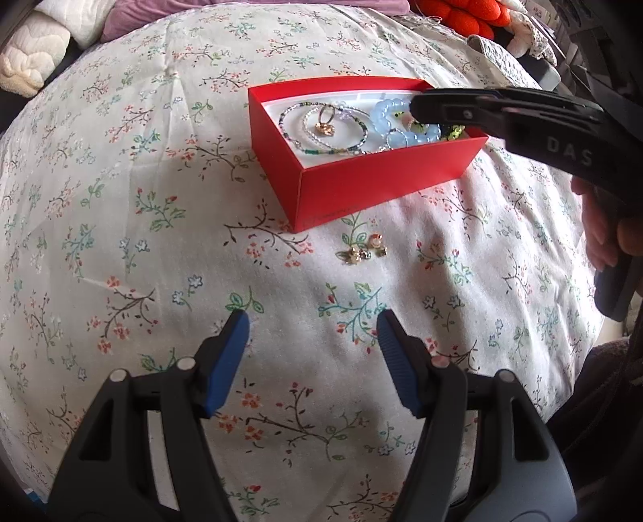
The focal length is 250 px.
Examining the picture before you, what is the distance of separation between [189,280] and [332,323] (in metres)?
0.091

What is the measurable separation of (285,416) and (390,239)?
0.134 meters

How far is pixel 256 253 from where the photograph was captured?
0.152 m

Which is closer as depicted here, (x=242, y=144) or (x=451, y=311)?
(x=451, y=311)

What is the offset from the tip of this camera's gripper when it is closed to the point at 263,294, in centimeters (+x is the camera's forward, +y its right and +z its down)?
(1.4, -2.8, -1.0)

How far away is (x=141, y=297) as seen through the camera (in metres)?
0.129

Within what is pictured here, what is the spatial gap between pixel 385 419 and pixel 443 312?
0.080m

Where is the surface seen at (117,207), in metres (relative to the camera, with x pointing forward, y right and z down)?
(0.148, -0.152, -0.036)

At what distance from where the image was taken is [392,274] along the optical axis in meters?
0.161

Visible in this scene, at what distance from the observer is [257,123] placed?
5.89 inches

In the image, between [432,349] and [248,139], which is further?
[248,139]

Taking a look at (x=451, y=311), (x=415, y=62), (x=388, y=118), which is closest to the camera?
(x=451, y=311)

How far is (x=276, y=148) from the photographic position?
0.132 metres

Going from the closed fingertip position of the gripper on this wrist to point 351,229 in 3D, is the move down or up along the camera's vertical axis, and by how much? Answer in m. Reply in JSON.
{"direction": "up", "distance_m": 0.051}

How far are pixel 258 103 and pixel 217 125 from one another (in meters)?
0.083

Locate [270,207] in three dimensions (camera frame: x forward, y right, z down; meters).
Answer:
(0.168, -0.028, -0.031)

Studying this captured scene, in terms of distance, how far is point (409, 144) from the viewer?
0.506 feet

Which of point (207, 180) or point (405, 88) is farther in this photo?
point (405, 88)

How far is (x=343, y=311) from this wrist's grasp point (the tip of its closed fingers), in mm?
26

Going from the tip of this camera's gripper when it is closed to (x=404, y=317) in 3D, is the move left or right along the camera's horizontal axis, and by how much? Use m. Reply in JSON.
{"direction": "right", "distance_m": 0.061}

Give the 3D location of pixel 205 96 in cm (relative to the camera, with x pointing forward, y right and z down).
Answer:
(20.5, -11.1, -16.4)

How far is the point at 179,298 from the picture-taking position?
133 millimetres

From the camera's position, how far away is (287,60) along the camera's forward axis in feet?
0.793

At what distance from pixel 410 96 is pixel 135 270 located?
27.5 cm

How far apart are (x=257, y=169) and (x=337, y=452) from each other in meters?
0.201

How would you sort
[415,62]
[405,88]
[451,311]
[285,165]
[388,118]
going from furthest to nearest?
[415,62] → [405,88] → [388,118] → [451,311] → [285,165]

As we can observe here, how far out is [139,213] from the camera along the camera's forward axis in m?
0.149
